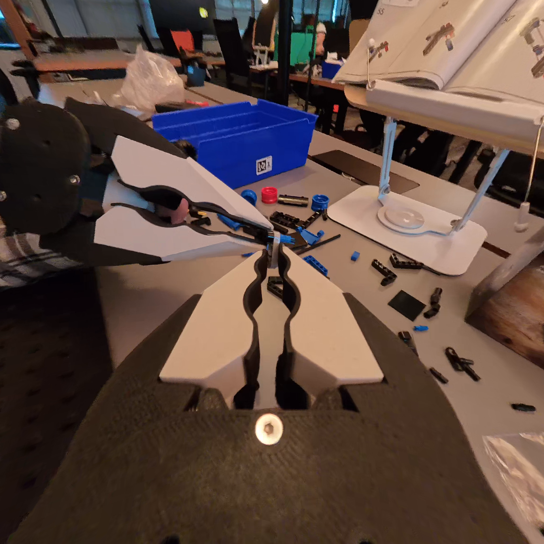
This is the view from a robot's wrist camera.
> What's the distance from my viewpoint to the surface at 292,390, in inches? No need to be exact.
8 inches
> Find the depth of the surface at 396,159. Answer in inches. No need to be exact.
84 inches
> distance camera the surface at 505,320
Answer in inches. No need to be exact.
9 inches
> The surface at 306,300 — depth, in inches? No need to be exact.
4 inches
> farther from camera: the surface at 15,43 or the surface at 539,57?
the surface at 15,43
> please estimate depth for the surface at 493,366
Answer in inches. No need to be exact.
9 inches
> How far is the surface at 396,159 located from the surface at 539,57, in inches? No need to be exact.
90 inches
